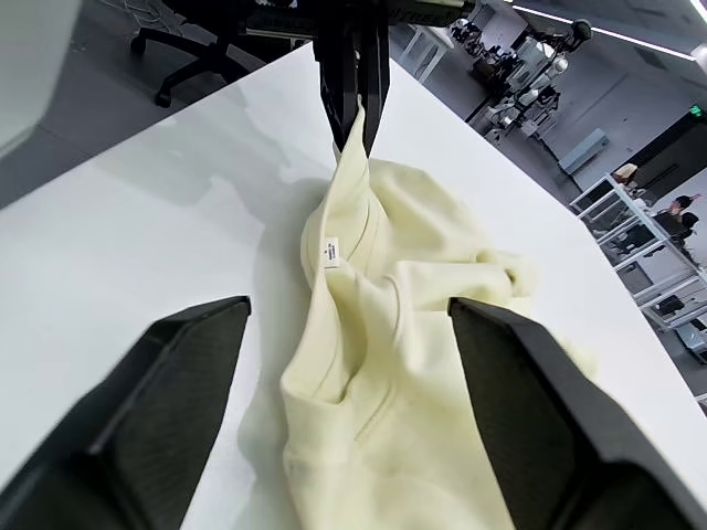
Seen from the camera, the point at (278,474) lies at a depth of 11.1 cm.
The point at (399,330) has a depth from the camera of 14.6 cm.
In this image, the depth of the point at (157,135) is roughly 17.9 cm.
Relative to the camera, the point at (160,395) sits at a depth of 5.9 cm.
